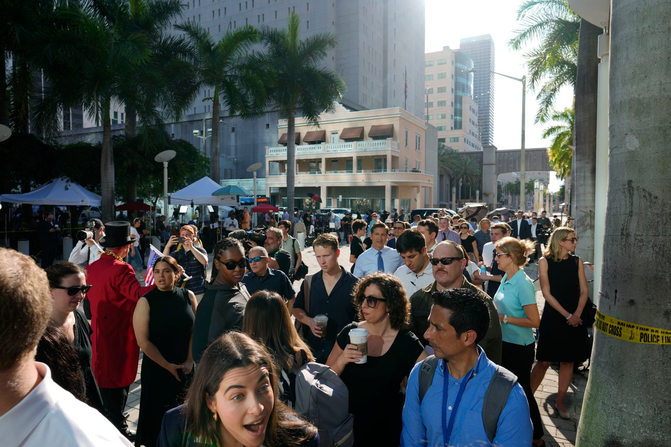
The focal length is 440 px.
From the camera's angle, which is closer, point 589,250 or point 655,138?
point 655,138

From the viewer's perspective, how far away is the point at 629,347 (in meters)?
2.85

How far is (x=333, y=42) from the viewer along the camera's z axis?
31406 mm

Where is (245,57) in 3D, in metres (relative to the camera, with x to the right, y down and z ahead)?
(-5.69, -10.49, 27.98)

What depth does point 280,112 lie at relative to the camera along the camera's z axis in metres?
32.4

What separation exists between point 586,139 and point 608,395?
31.1ft

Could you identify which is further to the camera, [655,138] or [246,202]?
[246,202]

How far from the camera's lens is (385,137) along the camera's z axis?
49625 mm

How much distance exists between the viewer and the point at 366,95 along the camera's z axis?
6906 centimetres

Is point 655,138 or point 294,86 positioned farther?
point 294,86

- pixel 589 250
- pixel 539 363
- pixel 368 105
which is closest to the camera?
pixel 539 363

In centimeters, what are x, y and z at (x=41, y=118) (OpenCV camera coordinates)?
(-1258, -451, 1892)

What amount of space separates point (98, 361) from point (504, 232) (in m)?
5.88

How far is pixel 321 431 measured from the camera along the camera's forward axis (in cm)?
247

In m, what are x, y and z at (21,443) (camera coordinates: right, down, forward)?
(-0.72, 0.50, 1.01)

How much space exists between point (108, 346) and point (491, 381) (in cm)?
344

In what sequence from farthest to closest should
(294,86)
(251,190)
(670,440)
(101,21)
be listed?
(251,190) → (294,86) → (101,21) → (670,440)

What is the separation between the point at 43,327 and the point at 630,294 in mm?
3169

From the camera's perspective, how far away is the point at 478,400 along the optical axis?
2.25 meters

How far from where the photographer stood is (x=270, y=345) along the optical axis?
9.59 ft

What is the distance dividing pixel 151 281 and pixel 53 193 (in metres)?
15.8

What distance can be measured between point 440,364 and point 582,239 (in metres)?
8.78

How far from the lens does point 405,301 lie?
3.23 m
